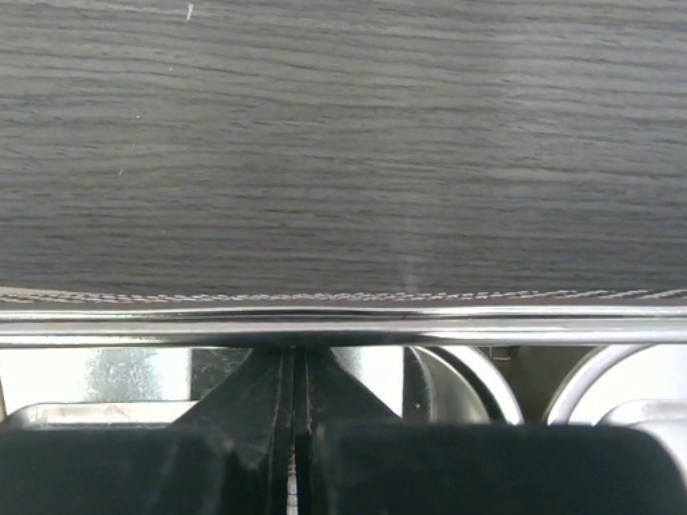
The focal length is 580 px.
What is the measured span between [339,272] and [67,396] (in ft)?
0.267

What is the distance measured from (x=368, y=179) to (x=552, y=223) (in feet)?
0.171

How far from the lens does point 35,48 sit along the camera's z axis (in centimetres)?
14.8

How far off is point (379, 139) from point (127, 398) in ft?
0.321

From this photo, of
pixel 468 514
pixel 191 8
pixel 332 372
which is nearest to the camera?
pixel 468 514

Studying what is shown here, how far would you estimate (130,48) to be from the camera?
0.150m

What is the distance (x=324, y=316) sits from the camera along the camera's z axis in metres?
0.092

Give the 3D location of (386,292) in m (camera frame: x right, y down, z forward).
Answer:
(0.011, 0.010, 0.160)

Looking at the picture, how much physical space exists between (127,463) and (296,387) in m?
0.065

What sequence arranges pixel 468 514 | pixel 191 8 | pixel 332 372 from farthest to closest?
pixel 191 8, pixel 332 372, pixel 468 514

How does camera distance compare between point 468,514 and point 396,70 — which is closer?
point 468,514

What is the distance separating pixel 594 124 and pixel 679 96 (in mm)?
24

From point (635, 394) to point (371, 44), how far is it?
0.383 feet

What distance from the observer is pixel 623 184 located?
0.162 m

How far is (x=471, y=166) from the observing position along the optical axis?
0.521 feet

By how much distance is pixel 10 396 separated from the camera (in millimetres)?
148

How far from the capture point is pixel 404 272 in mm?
160

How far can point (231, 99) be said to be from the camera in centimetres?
15.3

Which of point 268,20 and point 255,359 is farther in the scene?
point 268,20

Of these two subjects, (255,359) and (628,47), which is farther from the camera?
(628,47)

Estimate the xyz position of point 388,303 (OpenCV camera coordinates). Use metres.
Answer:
(0.007, 0.007, 0.094)

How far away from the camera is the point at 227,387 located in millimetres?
96

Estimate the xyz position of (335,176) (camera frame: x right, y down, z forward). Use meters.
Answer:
(-0.002, -0.022, 0.156)
